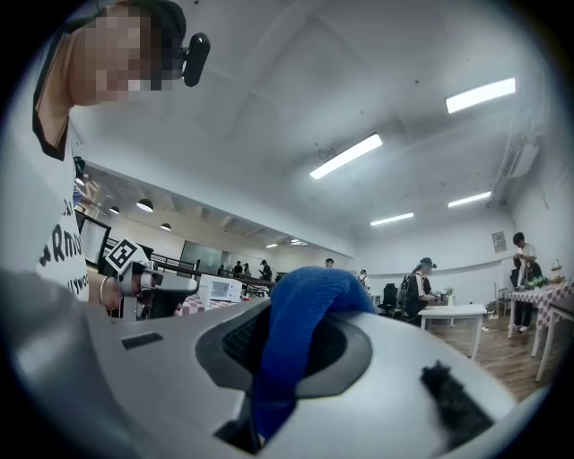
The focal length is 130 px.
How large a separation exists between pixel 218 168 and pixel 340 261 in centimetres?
555.8

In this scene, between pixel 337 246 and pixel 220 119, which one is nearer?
pixel 220 119

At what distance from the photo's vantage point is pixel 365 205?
3.877 metres

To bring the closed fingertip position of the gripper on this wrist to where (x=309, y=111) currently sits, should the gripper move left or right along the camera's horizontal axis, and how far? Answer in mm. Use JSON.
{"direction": "right", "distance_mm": 359}

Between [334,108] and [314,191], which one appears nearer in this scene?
[334,108]

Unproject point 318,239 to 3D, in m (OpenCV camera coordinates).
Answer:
(0.859, 0.261, 3.935)

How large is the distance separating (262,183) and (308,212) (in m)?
1.567

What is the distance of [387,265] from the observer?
13.672ft

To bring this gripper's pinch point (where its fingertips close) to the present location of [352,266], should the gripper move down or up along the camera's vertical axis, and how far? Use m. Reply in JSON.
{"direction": "down", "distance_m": 1.423}

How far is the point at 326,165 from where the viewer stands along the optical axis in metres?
1.953

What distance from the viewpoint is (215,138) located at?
8.376 feet

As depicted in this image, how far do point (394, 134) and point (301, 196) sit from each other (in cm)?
270.6

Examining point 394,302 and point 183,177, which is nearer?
point 183,177

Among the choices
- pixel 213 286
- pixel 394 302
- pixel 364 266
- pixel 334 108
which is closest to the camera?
pixel 213 286

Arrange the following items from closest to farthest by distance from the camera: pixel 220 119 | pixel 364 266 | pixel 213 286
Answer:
pixel 213 286
pixel 220 119
pixel 364 266

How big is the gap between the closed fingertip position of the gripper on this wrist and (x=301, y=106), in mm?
2818

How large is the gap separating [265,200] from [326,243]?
230.0cm

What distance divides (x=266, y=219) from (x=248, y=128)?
1985 millimetres

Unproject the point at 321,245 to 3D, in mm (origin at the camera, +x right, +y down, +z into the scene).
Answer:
(948, 424, 3960)

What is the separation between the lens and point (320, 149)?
2.576 meters

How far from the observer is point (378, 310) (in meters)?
3.742

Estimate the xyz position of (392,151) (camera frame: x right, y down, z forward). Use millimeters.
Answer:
(2117, -1655, 2151)

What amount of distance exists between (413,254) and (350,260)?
242.4cm

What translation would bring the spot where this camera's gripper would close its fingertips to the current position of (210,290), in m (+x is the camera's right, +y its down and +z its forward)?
(-0.701, 0.481, 0.939)

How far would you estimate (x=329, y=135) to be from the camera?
2.252m

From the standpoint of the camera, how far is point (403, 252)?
3.828 meters

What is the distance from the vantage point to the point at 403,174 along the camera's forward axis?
2493 mm
